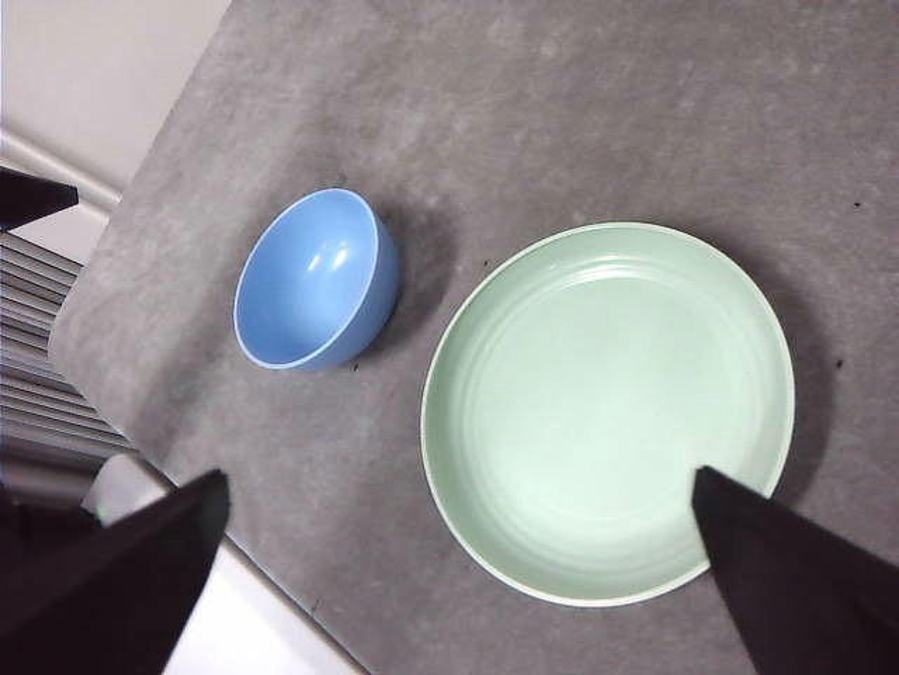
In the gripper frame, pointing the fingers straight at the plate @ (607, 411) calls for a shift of 7.8 centimetres to the right and 8.9 centimetres down.
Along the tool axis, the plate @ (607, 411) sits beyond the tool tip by 19.8 centimetres.
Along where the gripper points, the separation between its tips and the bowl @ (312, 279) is 38.0 centimetres.
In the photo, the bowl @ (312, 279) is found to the left of the gripper.
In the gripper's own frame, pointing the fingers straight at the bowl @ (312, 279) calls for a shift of 11.7 centimetres to the left and 6.8 centimetres down.
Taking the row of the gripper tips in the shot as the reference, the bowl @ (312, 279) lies above it.
